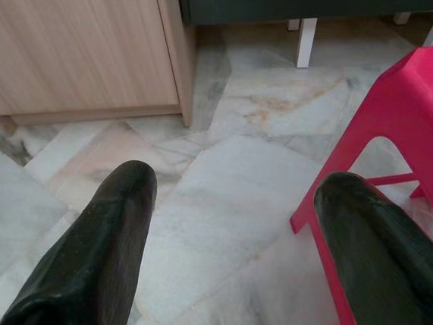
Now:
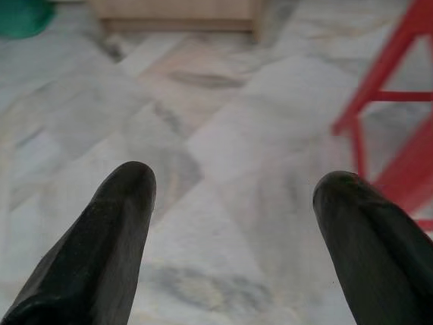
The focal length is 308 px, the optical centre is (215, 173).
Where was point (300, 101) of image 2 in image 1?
[247, 191]
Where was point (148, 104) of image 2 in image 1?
[63, 217]
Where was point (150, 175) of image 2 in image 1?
on the gripper
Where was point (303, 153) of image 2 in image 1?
[262, 259]
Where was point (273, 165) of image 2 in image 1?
[228, 280]
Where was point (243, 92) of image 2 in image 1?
[179, 188]
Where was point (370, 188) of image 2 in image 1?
on the gripper
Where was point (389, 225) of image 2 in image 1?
on the gripper
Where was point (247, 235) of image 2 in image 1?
out of view
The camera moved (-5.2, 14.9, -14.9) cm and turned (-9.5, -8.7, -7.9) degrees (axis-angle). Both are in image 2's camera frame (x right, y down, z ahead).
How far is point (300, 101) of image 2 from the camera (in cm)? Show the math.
In image 1: (247, 191)
Lens distortion: small
With the camera's turn undone = (247, 191) rotated by (9.5, 8.7, 7.9) degrees = (296, 147)
Parallax in y = 147 − 101 = 46 px
Pixels from centre = 147 − 173 = -26 px
Depth = (focal length × move down − pixels from centre × move ahead) ÷ parallax = (308 × 14.9 − (-26) × (-14.9)) ÷ 46 = (4589.2 − 387.4) ÷ 46 = 4201.8 ÷ 46 = 91.3 cm
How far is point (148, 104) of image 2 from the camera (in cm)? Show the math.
In image 1: (63, 217)
Lens distortion: small
With the camera's turn undone = (63, 217) rotated by (9.5, 8.7, 7.9) degrees = (117, 148)
Parallax in y = 148 − 104 = 44 px
Pixels from centre = 148 − 173 = -25 px
Depth = (focal length × move down − pixels from centre × move ahead) ÷ parallax = (308 × 14.9 − (-25) × (-14.9)) ÷ 44 = (4589.2 − 372.5) ÷ 44 = 4216.7 ÷ 44 = 95.8 cm
